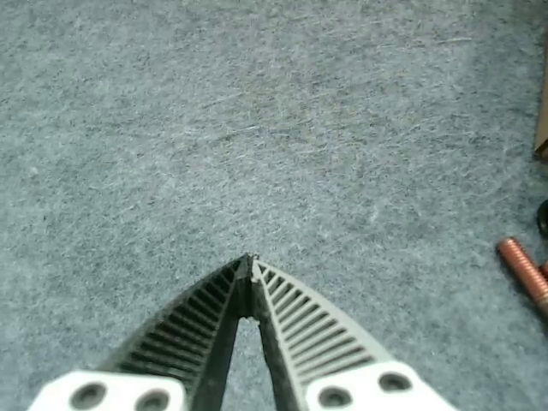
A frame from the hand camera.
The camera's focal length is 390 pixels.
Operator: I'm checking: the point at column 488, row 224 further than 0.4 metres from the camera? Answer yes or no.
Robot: no
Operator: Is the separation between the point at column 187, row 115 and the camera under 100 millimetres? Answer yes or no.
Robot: no
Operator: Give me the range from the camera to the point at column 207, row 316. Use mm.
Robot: 101 millimetres
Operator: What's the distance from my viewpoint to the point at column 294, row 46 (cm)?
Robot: 23.2 centimetres
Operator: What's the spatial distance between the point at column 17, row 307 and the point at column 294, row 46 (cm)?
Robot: 20.6 centimetres
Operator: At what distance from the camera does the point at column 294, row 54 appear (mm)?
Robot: 230 millimetres
